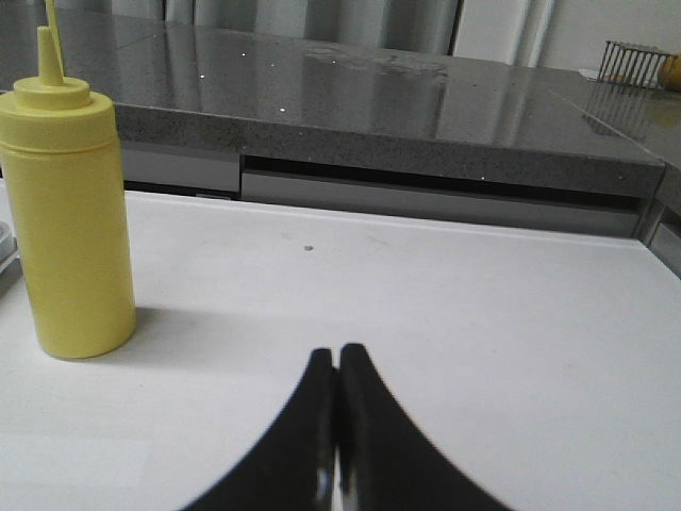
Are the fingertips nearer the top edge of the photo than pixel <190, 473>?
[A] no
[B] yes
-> B
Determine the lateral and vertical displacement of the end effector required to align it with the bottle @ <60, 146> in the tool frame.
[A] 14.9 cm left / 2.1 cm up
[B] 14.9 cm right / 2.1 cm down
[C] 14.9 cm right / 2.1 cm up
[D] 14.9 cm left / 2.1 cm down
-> A
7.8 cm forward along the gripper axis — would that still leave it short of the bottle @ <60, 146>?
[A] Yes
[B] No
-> A
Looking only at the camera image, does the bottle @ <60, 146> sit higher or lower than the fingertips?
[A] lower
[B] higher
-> B
